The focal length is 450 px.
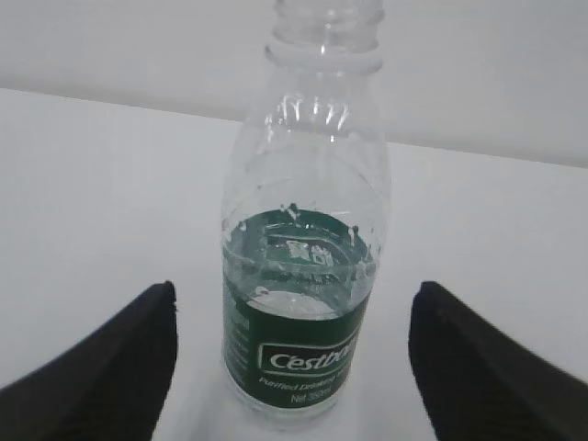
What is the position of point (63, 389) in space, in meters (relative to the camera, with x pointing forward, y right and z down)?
(0.076, -0.039, 0.031)

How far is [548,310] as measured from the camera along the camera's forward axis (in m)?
0.26

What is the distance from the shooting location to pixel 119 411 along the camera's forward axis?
87 mm

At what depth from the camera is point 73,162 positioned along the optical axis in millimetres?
350

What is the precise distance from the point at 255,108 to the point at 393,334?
0.26 metres

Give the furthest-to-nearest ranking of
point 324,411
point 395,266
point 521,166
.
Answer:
point 521,166
point 395,266
point 324,411

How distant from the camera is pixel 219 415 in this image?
20.0 cm

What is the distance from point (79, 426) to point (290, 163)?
12.19 inches

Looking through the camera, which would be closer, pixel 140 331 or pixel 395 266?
pixel 140 331

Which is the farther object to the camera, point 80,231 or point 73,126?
point 73,126

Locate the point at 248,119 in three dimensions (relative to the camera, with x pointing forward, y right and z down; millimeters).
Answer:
(433, -46, -81)

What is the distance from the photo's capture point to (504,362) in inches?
3.31

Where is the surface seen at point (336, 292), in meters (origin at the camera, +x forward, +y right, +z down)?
(0.148, 0.013, 0.029)

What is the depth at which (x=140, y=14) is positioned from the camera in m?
0.39

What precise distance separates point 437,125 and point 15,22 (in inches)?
15.49

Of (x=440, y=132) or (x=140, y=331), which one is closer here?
(x=140, y=331)

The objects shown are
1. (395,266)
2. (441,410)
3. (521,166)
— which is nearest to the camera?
(441,410)

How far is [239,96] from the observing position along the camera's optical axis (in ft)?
1.39

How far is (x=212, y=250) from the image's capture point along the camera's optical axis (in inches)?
11.16

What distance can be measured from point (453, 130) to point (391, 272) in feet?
0.65

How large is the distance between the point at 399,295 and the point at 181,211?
15.5 cm

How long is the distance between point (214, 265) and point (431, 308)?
18.2 centimetres

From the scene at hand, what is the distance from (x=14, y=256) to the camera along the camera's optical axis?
0.27m
